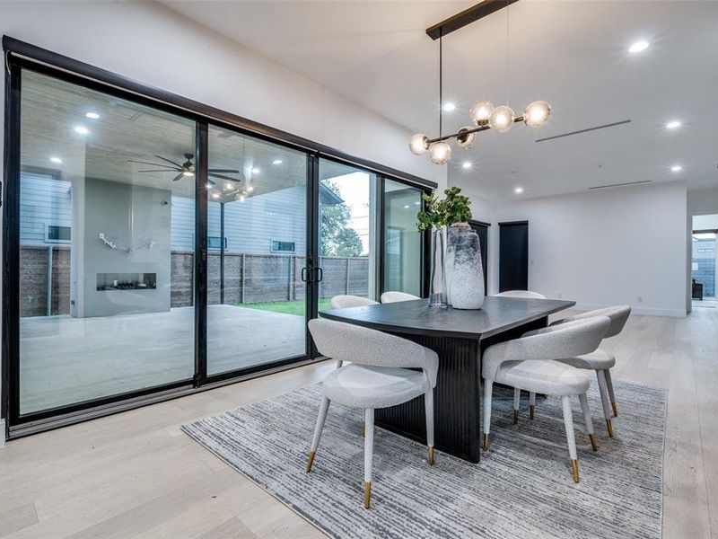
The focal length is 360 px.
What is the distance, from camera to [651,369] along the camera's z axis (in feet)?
11.3

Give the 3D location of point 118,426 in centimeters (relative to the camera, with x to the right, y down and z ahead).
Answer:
(-149, 98, 227)

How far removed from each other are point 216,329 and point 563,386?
8.53ft

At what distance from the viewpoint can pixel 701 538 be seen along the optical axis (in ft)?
4.13

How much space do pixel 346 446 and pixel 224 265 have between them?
189 centimetres

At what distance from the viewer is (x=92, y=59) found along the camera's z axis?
7.62ft

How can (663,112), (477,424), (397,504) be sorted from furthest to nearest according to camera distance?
1. (663,112)
2. (477,424)
3. (397,504)

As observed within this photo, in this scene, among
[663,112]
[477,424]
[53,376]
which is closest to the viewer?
[477,424]

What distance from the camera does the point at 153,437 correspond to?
212 centimetres

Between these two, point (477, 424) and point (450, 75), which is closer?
point (477, 424)

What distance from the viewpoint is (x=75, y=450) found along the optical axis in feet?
6.50

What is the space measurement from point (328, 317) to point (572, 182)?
734cm

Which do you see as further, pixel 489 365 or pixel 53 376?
pixel 53 376

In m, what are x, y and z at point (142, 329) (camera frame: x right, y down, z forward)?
(-1.65, 0.45, 2.77)

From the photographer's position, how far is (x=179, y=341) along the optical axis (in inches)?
114

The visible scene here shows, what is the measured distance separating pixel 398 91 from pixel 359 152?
0.76 meters

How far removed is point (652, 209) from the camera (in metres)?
7.34

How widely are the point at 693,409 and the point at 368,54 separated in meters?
3.73

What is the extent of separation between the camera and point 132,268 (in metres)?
2.68

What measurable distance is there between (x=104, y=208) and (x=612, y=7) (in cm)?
382

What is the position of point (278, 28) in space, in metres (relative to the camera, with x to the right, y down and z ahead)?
(-0.63, -1.89, 2.82)

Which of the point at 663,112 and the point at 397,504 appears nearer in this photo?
the point at 397,504

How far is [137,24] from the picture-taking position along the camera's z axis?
8.29 feet
